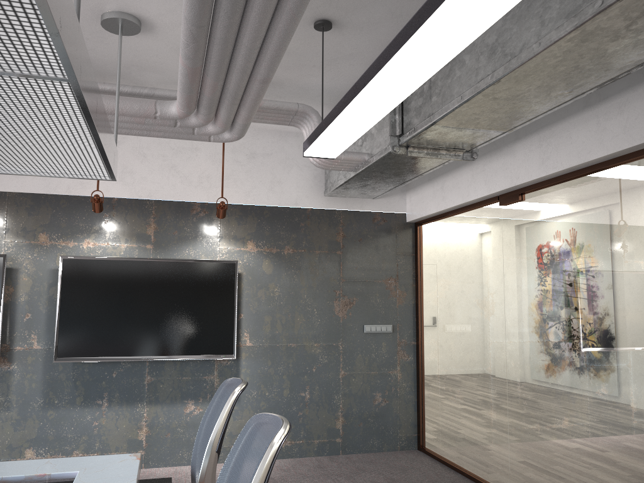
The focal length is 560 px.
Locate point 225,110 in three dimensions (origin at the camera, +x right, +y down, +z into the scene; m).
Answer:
(-0.64, -0.87, 3.69)

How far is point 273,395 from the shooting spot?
5.58m

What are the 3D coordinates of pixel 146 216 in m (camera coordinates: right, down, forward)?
(-1.71, -0.24, 5.43)

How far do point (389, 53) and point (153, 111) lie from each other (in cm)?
216

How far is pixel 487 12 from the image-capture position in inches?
69.6

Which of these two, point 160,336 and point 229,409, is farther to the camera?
point 160,336

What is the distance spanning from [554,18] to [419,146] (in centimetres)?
164

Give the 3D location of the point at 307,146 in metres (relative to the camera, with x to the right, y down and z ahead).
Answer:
(-0.09, -0.58, 3.40)

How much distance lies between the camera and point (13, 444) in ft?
16.1

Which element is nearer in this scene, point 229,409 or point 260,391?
point 229,409

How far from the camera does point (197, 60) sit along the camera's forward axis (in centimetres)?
293

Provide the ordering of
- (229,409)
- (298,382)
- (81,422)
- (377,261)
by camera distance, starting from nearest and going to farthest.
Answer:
(229,409) → (81,422) → (298,382) → (377,261)

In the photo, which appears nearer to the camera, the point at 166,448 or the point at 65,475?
the point at 65,475

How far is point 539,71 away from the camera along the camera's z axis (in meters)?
2.74

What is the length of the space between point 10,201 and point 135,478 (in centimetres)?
361

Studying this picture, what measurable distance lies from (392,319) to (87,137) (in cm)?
406

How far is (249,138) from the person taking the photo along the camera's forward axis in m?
5.79

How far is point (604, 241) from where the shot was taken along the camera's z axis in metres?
3.54

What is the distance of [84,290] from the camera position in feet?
16.7

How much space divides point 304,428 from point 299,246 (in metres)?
1.84

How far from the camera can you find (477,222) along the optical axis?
197 inches

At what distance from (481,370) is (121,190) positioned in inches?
147

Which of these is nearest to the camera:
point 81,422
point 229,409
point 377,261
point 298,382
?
point 229,409
